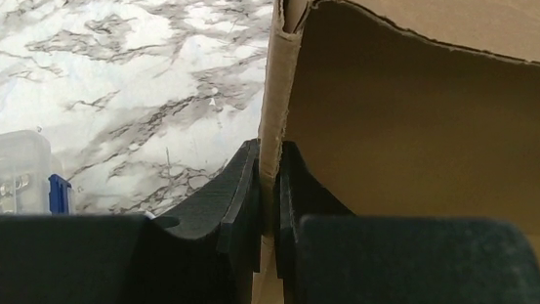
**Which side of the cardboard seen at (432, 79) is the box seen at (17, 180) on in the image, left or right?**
left

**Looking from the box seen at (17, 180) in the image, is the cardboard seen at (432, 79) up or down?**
up

